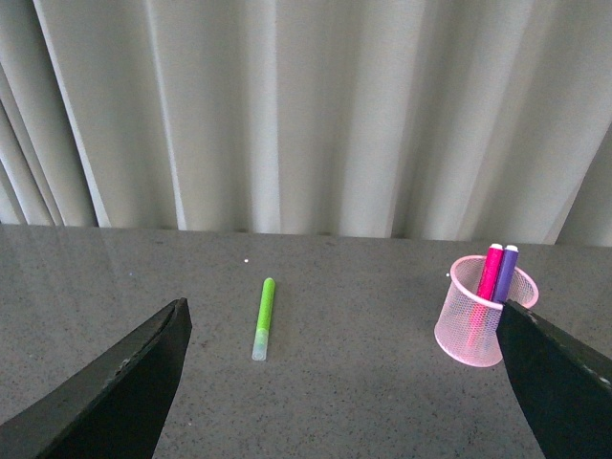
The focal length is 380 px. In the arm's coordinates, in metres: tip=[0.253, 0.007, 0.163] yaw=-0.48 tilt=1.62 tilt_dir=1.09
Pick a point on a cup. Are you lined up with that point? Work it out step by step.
Cup: at (475, 320)
Going straight down, the gripper lands: below the image
Offset right in the image ≈ 0.178 m
Offset up in the image ≈ 0.235 m
Image right, in the arm's axes = (cos(yaw), sin(yaw)) = (cos(-0.48), sin(-0.48)) = (0.887, -0.462)
Image up, in the arm's axes = (-sin(yaw), cos(yaw)) = (0.462, 0.887)
Move = offset right × image right + offset up × image up = 0.178 × (0.887, -0.462) + 0.235 × (0.462, 0.887) = (0.266, 0.126) m
Target = tip + move = (0.253, 0.007) + (0.266, 0.126) = (0.519, 0.133) m
Distance to move = √(0.266² + 0.126²) = 0.294 m
Lined up (within 0.02 m)? 0.294 ≥ 0.02, so no
